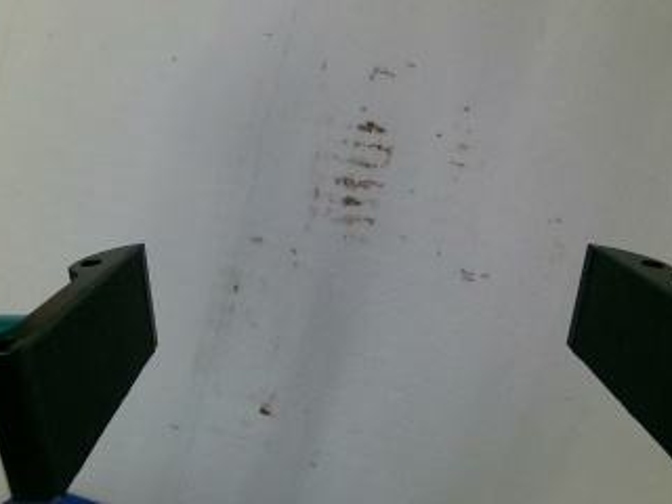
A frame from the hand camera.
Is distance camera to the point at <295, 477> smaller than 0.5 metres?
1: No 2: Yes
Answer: 2
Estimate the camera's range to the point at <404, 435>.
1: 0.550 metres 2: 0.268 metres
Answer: 2
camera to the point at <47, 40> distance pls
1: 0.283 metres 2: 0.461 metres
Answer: 1
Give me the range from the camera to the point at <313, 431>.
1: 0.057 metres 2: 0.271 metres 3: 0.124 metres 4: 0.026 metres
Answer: 2
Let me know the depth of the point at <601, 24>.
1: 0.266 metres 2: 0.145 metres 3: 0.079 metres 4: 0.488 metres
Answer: 1
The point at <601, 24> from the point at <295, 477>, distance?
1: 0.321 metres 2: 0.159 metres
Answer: 1
